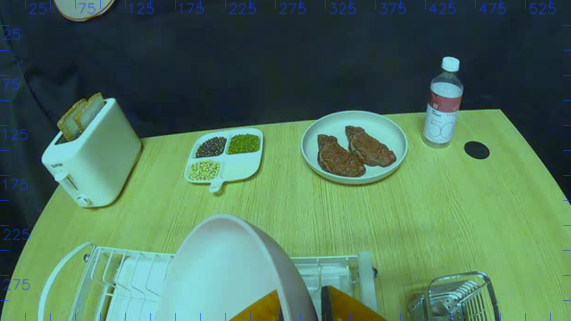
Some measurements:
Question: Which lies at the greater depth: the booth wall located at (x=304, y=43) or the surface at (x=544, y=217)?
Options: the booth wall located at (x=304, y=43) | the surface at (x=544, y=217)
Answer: the booth wall located at (x=304, y=43)

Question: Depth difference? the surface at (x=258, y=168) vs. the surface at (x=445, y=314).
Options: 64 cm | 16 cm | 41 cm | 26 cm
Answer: 26 cm

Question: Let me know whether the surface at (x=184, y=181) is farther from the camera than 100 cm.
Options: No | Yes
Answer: No

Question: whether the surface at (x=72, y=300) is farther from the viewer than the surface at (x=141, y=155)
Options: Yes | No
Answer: No

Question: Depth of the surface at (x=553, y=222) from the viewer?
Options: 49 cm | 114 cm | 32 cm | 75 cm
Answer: 32 cm

